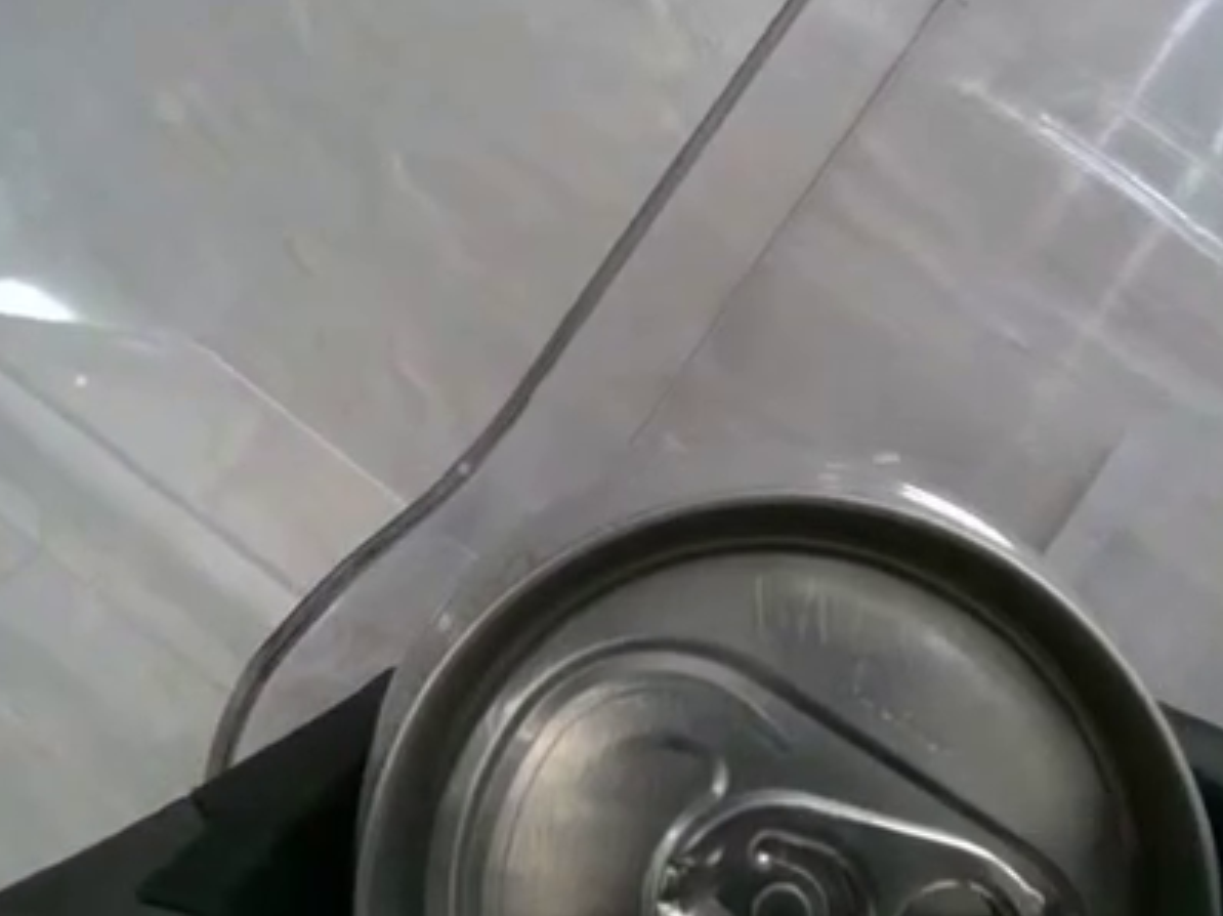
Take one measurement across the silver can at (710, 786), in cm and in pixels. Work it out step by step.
Real span ≈ 6.4 cm
Edges: (370, 786), (1190, 786)
Span in pixels = 1190 - 370 = 820 px
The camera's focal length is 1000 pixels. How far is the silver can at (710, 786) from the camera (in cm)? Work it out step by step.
Distance from the camera = focal length * real span / span in pixels = 1000 * 6.4 / 820 = 7.8 cm
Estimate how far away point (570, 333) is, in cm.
21.6
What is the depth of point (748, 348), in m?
0.216
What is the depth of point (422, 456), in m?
0.213
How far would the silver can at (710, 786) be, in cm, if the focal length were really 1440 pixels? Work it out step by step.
Distance from the camera = focal length * real span / span in pixels = 1440 * 6.4 / 820 = 11.2 cm
